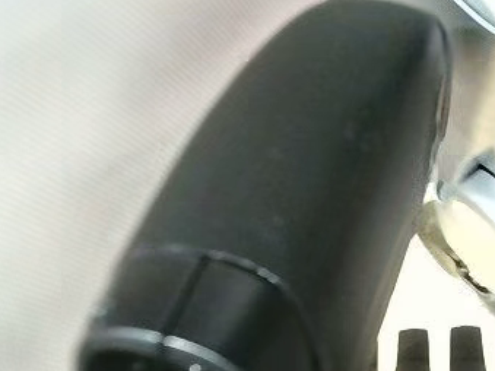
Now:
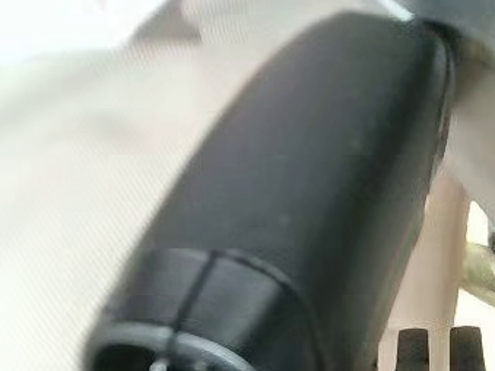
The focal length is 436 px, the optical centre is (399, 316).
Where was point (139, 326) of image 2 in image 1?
on the gripper
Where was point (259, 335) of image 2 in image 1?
on the gripper
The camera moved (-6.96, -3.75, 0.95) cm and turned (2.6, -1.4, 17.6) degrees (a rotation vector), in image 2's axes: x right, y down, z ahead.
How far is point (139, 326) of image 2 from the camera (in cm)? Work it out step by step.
Same point in image 1: it moves with the camera, so can't triangulate
Estimated depth ~ 5.0 cm
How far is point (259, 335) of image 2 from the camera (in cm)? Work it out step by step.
Same point in image 1: it moves with the camera, so can't triangulate
Estimated depth ~ 5.1 cm
